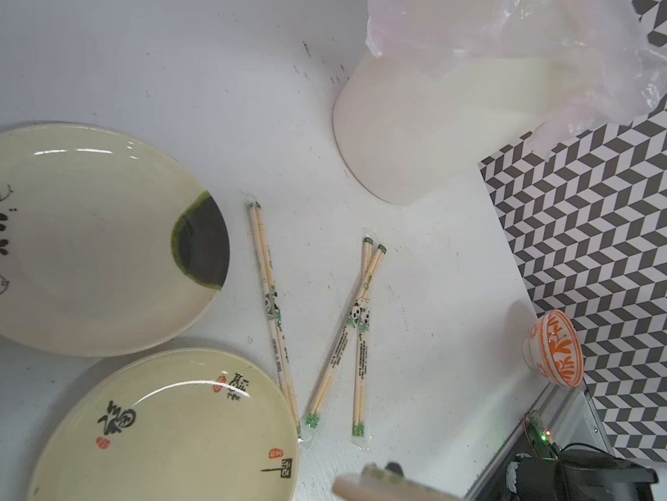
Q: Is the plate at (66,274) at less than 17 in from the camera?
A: yes
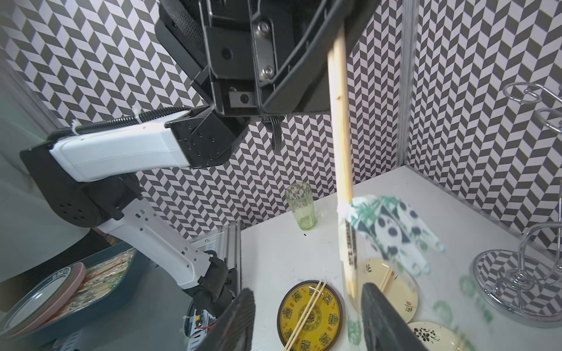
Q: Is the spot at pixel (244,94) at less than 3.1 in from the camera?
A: no
